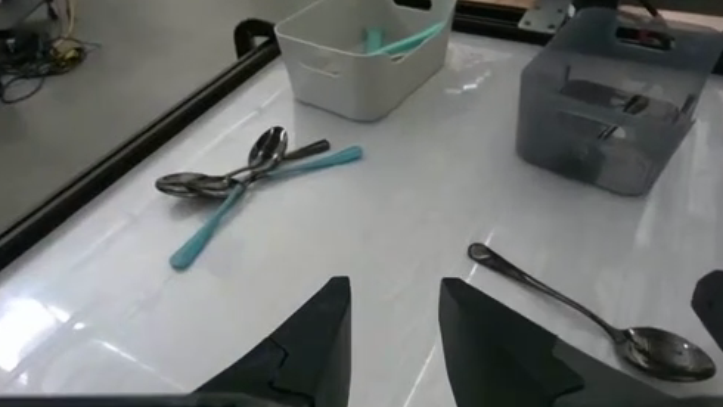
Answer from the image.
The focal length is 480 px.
1. Is it the case that point (22, 195) is closer to the camera than point (424, 213)? True or false?
False
2. From where this photo was taken, how far away is point (28, 6)? No need to be exact. Reply in plain English.
2781 mm from the camera.
3. Farther one, point (146, 31) or point (450, 400)? Reply in plain English.
Point (146, 31) is further.
4. Is point (604, 232) more distant from the camera than 800 mm? True or false?
False
5. Report the depth value at point (508, 168). No need to be exact. Reply in plain English.
It's 453 mm away.
6. What is the direct line distance between point (22, 195) and point (604, 232)? No need to be exact. Reply in plain English.
I'd say 2010 mm.
